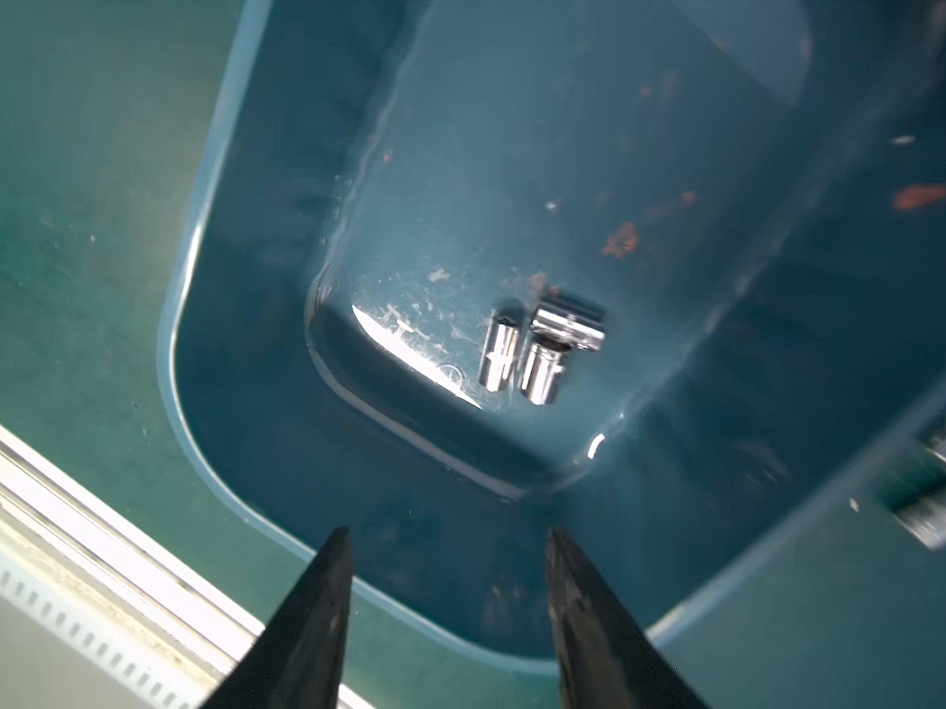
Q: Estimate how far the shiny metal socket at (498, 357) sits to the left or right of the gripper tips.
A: right by 23 mm
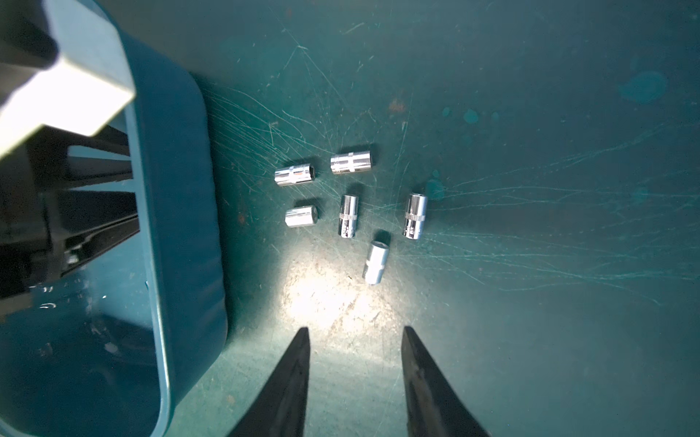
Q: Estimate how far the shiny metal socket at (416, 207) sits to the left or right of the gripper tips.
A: right by 41 mm
